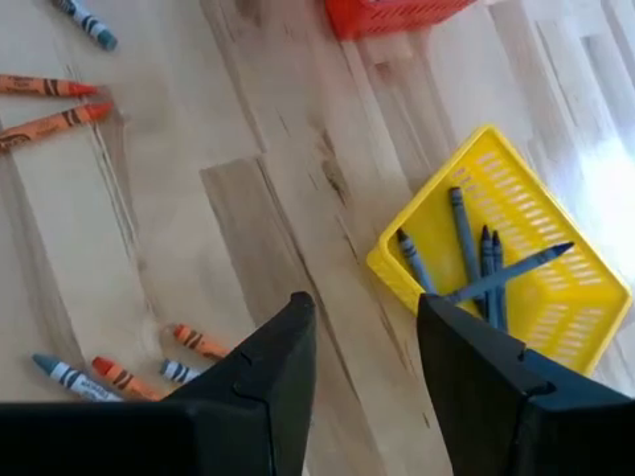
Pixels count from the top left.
Input: From where this photo was taken, how far away is the spot at (458, 81)? No need to be exact.
Output: The depth is 33 cm.
Input: which is deeper the spot at (86, 212) or the spot at (359, 95)
Output: The farther one is the spot at (359, 95).
Input: Find the depth of the spot at (1, 325). No need to be exact.
Output: 22 cm or so.
Input: Give me the depth of the spot at (343, 429). No need to be exact.
Output: Maybe 26 cm.
Input: What distance is the spot at (425, 438) from the camera at? No need to be exact.
Output: It's roughly 27 cm from the lens.
Input: Depth of the spot at (349, 365) from the viewer? No need to be exact.
Output: The depth is 27 cm.
